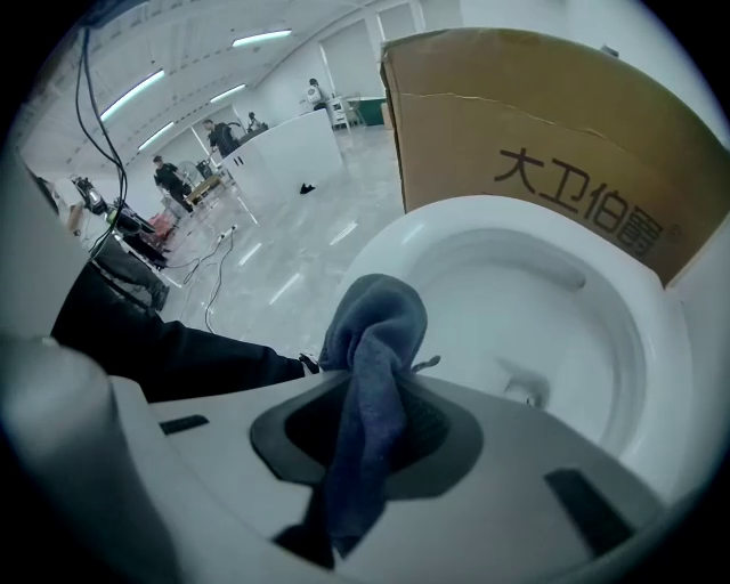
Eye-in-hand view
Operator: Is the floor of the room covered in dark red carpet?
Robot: No, it's a shiny, pale floor.
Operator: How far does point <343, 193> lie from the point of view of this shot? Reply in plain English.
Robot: The depth is 113.9cm.
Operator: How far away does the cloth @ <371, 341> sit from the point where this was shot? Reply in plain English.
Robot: It's roughly 10.1cm from the lens.
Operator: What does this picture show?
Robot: A gripper holds a dark blue cloth beside a white basin and a cardboard box, with people working in a bright room behind.
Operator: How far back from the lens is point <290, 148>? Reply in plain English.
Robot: I'd say 104.3cm.
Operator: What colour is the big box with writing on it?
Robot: The big box is brown.
